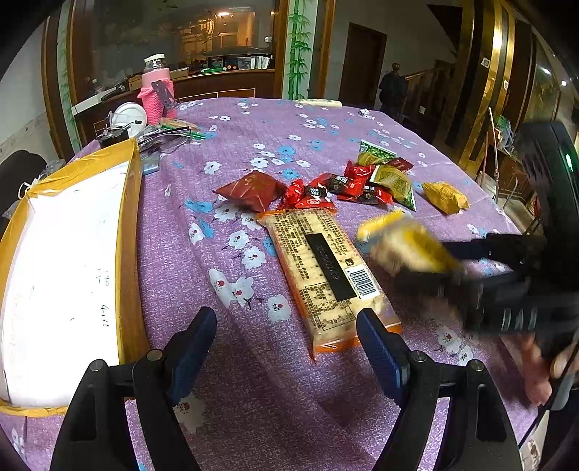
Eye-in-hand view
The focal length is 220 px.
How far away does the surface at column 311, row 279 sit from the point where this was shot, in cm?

14.3cm

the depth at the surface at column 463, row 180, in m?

0.330m

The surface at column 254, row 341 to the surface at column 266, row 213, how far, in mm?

104mm

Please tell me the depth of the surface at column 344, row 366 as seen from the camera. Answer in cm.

11.6cm

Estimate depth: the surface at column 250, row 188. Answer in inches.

7.4in

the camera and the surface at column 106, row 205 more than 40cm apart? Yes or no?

No

